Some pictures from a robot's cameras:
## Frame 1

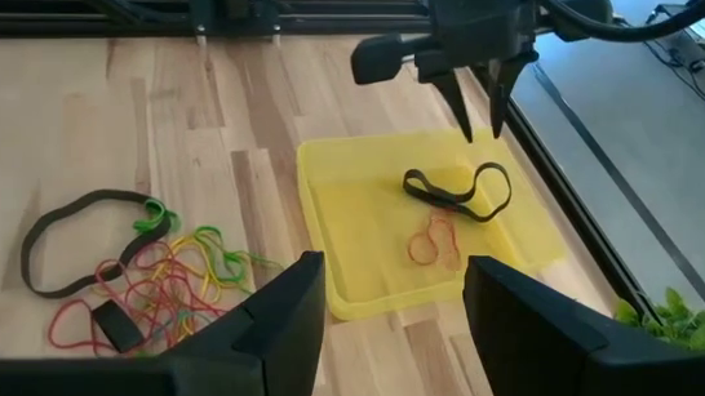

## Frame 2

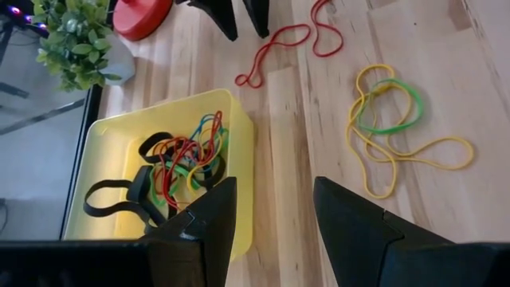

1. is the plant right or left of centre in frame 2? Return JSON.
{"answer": "left"}
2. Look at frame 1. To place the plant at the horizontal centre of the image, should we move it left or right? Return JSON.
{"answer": "left"}
